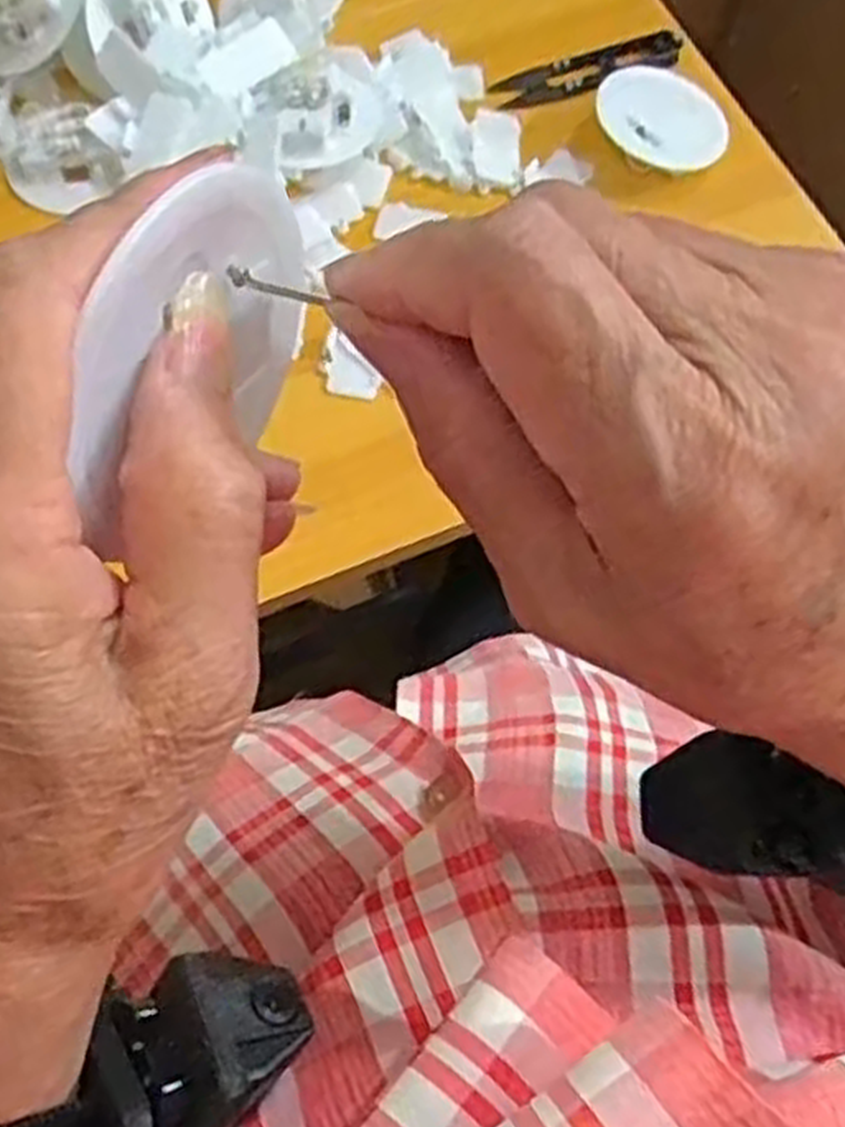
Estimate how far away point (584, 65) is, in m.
0.53
